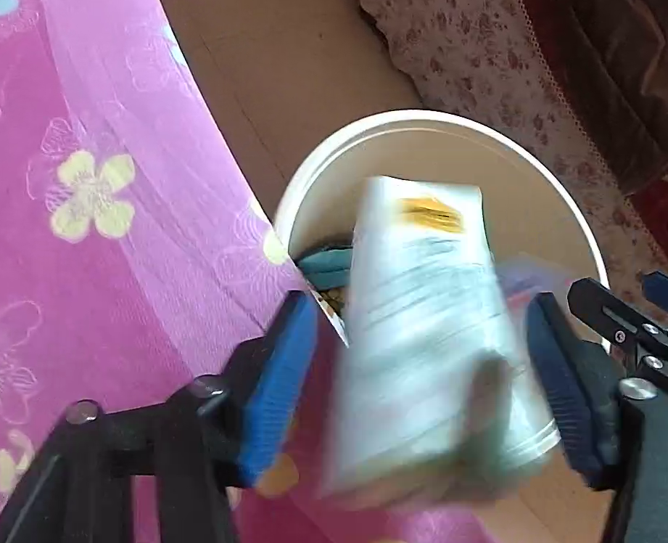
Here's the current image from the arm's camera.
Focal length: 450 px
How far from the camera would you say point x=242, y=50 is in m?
About 0.74 m
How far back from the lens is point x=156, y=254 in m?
About 0.15 m
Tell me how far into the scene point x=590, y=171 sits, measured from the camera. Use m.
About 0.51 m
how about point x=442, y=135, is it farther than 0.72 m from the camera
No
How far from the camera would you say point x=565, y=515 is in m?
About 0.61 m
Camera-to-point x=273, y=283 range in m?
About 0.16 m
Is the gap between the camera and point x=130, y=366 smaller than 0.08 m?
No
